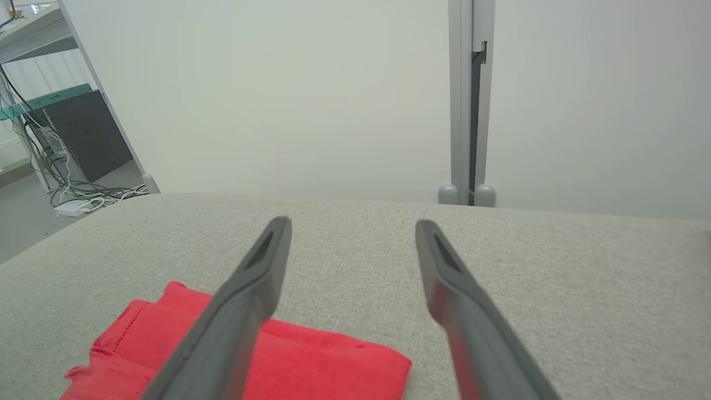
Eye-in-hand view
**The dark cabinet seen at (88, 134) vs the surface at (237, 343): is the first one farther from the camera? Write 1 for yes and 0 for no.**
1

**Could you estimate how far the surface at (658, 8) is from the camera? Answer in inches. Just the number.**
16.3

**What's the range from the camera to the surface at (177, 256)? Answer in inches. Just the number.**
13.6

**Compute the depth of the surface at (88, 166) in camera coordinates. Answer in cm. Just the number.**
186.3

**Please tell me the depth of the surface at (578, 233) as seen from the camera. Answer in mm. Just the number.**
289

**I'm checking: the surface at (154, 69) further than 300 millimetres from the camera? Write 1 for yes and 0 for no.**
1

